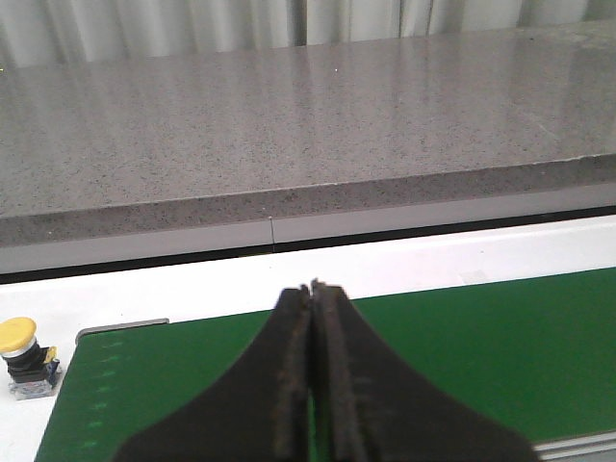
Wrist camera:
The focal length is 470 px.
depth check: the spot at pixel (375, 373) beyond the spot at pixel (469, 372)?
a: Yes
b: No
b: No

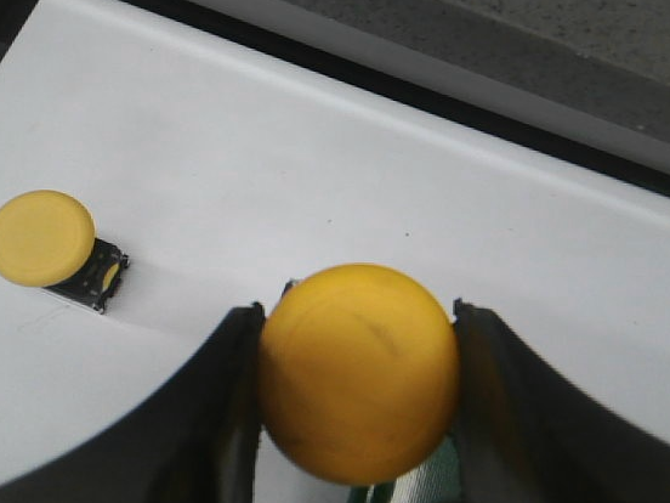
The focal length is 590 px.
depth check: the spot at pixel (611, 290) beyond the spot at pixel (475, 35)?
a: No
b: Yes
b: Yes

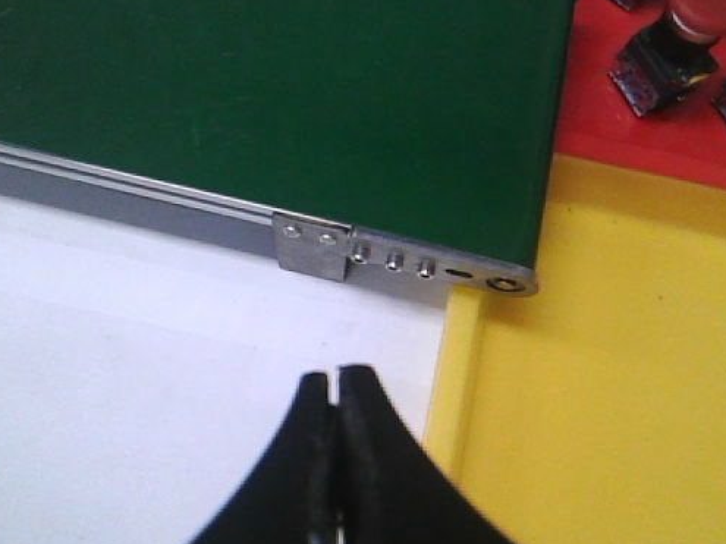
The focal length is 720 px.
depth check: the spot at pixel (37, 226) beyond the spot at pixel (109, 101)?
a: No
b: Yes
b: Yes

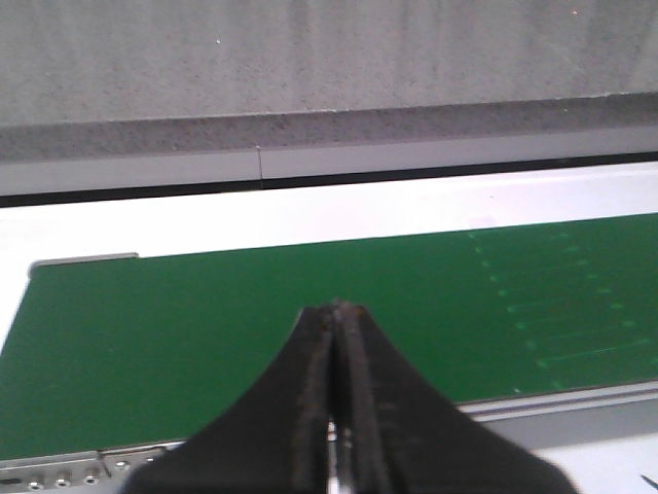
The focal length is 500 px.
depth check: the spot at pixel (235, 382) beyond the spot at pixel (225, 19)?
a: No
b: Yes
a: No

